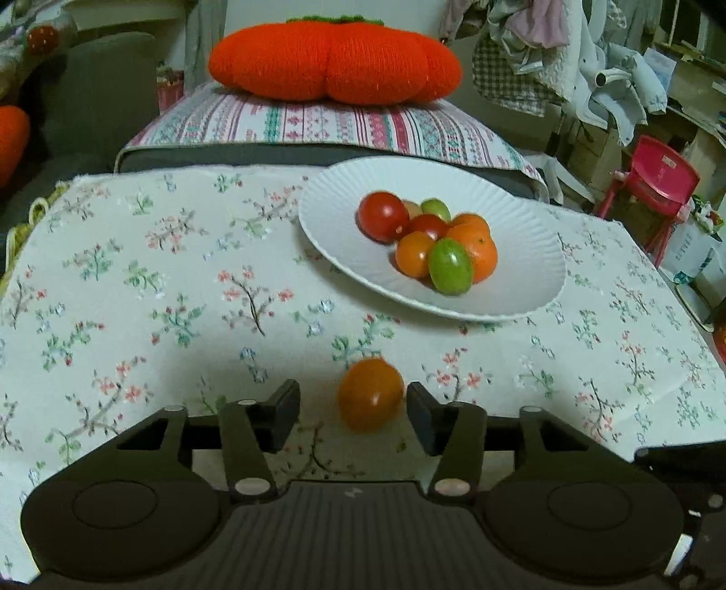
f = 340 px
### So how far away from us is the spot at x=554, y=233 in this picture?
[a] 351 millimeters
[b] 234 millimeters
a

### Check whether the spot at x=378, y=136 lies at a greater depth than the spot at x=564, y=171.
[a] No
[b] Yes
a

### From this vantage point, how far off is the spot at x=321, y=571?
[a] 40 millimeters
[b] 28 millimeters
a

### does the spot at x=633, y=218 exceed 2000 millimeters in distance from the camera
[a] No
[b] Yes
a

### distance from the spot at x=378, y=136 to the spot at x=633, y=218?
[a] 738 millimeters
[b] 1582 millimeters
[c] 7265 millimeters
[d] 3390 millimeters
b

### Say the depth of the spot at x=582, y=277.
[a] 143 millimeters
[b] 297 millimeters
b

